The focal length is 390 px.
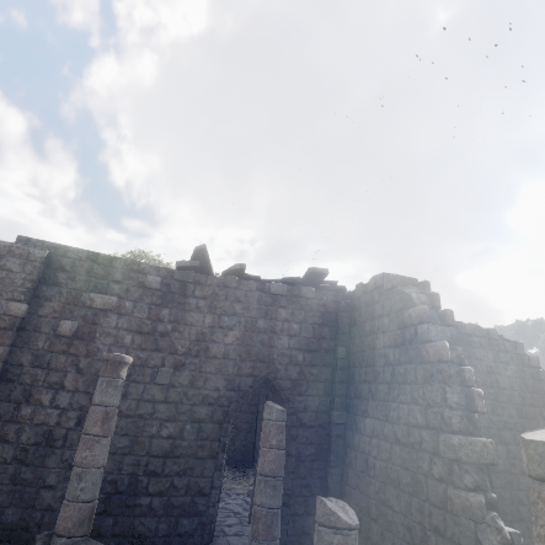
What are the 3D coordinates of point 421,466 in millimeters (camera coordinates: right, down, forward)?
(2959, 3795, 8200)

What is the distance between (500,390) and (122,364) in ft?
40.5

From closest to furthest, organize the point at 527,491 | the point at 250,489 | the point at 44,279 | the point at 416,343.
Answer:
the point at 416,343
the point at 44,279
the point at 527,491
the point at 250,489

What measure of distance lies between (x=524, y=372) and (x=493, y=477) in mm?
3772

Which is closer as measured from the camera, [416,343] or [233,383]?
[416,343]

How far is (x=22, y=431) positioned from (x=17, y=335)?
2.28 m

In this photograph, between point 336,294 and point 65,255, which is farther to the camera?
point 336,294

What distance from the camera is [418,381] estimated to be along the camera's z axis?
862 centimetres

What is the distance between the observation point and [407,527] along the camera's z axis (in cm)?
837

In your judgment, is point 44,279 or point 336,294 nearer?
point 44,279

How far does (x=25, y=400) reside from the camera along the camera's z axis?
10.3 metres

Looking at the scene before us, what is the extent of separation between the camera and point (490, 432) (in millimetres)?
13381

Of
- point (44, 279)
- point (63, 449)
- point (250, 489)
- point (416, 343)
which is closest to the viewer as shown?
point (416, 343)

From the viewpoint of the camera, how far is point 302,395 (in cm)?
1212

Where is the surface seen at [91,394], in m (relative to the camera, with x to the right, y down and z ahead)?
(-4.61, 3.06, 10.76)

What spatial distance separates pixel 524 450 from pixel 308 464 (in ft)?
32.1

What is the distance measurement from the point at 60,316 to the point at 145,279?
2.31 metres

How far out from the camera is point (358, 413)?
438 inches

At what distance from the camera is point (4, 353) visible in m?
10.2

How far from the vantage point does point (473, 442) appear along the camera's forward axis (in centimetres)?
723

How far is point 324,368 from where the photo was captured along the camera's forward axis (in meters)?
12.5

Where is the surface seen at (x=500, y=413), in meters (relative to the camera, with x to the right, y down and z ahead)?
(7.68, 4.71, 13.64)

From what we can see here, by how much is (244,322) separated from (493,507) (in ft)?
24.2
